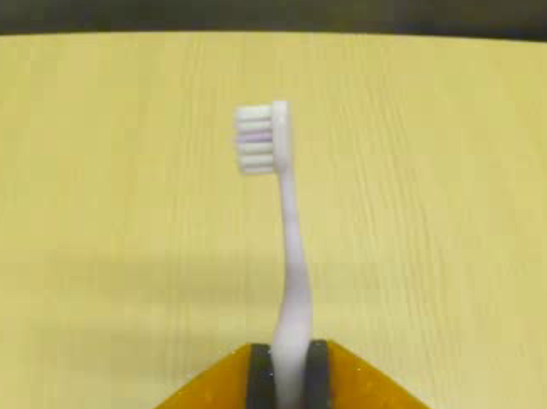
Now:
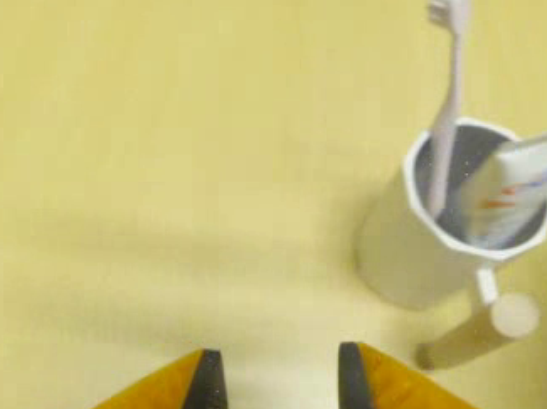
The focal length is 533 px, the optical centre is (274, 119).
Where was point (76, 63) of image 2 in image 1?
out of view
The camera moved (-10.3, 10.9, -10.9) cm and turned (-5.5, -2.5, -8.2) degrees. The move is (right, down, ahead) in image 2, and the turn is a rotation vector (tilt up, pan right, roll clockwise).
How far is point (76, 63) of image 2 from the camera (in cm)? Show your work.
In image 1: out of view, so can't triangulate
Depth ≈ 38.4 cm
